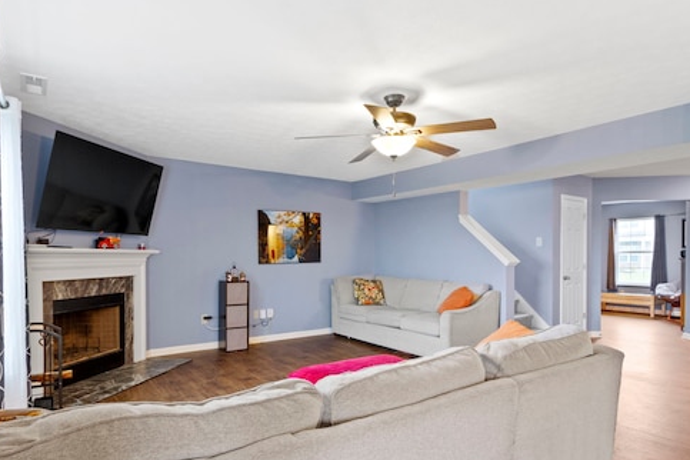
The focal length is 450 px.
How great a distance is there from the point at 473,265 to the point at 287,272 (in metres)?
2.51

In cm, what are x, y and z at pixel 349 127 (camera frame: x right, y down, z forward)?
(5, -88, 395)

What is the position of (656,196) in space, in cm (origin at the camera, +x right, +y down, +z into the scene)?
(465, -50, 642)

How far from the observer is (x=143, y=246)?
514 cm

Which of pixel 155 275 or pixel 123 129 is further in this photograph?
pixel 155 275

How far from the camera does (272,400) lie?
1118 mm

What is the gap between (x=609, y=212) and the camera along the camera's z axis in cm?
919

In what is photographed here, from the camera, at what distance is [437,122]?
376cm

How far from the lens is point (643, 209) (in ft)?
28.9

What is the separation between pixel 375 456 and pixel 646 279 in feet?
31.9

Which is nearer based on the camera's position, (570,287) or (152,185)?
(152,185)

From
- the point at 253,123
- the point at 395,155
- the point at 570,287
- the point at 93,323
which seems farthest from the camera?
the point at 570,287

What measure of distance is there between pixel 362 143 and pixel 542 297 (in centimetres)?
335

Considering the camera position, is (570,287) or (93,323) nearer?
(93,323)

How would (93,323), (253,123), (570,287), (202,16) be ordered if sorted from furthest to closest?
(570,287) > (93,323) > (253,123) > (202,16)

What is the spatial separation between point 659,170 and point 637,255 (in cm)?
374

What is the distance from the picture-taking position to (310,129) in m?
4.04

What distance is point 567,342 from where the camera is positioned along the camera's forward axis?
1852 mm

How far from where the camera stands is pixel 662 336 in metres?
6.15

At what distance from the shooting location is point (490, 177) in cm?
477

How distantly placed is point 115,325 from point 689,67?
5.40 m

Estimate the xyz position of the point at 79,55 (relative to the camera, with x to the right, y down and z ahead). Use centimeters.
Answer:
(-148, -98, 268)

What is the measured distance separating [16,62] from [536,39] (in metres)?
2.94
